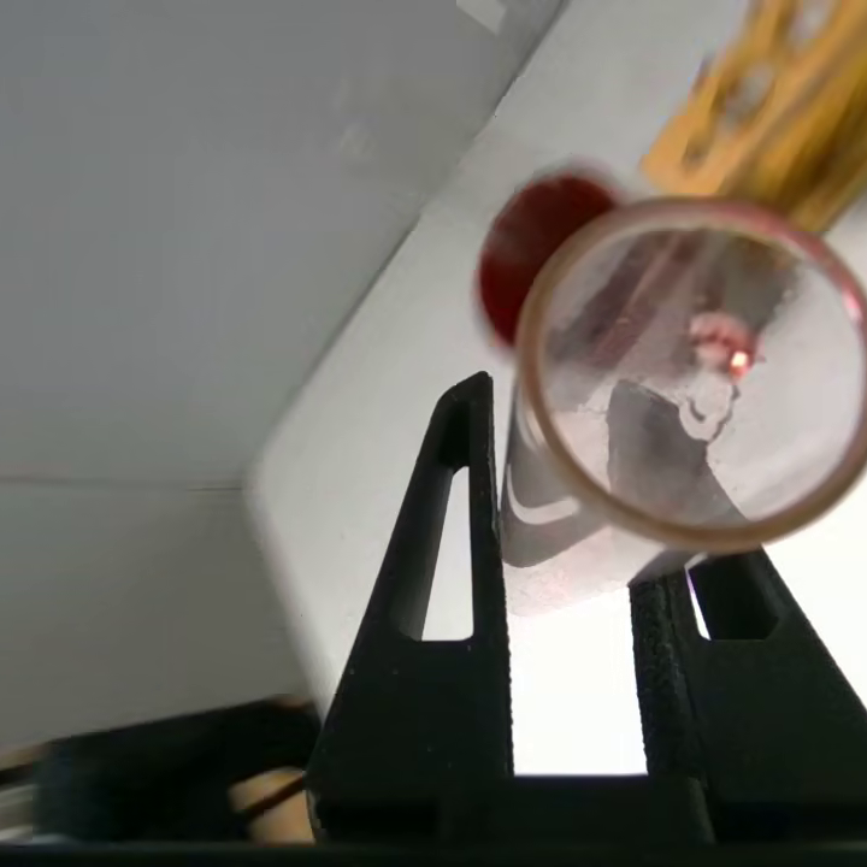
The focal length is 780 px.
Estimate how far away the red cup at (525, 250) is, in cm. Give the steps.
True size ≈ 7.4 cm
Opposite edges: (481, 310), (585, 171)
Apparent size = √((585 − 481)² + (310 − 171)²) = 174 px
Distance = focal length × true size / apparent size = 780 × 7.4 / 174 = 33.2 cm
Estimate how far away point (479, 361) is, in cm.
46.3
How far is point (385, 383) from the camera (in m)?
0.52
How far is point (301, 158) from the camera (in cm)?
44.7
